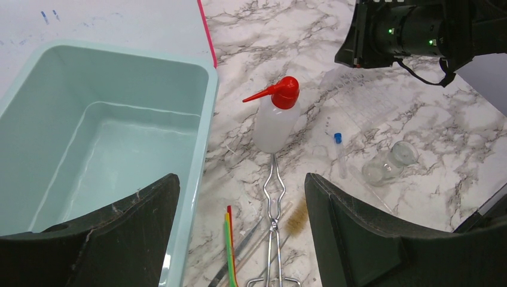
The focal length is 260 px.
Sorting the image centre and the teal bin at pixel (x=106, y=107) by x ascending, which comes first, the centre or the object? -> the object
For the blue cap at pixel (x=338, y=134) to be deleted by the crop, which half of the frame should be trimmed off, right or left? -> right
